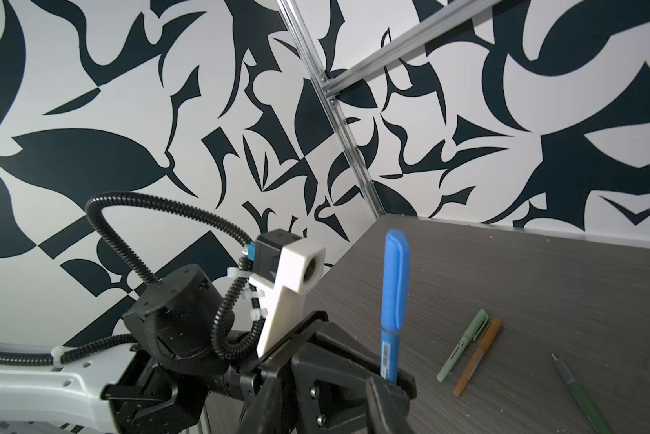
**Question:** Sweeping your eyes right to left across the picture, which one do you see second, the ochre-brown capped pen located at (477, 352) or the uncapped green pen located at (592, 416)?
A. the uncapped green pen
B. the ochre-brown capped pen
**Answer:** B.

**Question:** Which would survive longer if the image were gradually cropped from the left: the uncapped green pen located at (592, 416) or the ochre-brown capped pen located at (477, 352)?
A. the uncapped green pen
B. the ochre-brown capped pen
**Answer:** A.

